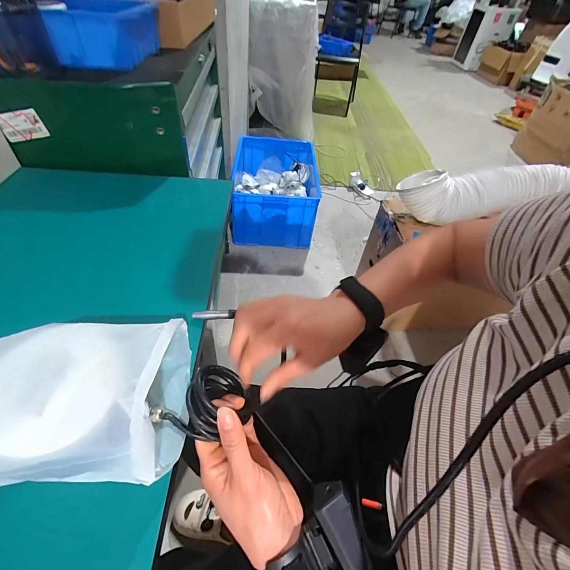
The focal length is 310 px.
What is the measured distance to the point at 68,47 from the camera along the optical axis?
521 mm

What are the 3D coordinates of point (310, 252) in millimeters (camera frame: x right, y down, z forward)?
(134, -170, 1613)

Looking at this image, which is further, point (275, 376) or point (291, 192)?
point (291, 192)

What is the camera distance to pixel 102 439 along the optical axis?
0.223 metres

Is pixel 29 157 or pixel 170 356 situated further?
pixel 29 157

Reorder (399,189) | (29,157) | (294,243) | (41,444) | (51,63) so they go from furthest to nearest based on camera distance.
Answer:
(294,243) > (399,189) > (29,157) > (51,63) > (41,444)

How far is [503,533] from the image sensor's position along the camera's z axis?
0.641ft

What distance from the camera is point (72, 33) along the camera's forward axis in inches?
20.10

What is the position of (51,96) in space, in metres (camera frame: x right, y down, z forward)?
(-0.374, -0.301, 0.476)

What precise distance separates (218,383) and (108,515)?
0.131 m

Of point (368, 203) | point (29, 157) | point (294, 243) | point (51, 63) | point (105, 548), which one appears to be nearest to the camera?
point (105, 548)

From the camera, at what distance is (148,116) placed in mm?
520

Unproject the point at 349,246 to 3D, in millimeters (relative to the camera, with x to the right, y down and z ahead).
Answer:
(342, -210, 1661)

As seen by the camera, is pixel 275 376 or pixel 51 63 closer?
pixel 275 376

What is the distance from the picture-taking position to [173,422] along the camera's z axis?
0.942ft

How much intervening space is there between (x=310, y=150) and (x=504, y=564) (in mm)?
1861

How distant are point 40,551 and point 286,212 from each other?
1350 mm

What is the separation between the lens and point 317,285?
1.535m

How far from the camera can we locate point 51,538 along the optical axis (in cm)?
23.9

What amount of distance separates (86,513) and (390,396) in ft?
1.339

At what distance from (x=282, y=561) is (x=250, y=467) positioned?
0.068 m

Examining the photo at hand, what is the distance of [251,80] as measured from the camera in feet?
6.676

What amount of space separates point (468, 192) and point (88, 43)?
1.010m
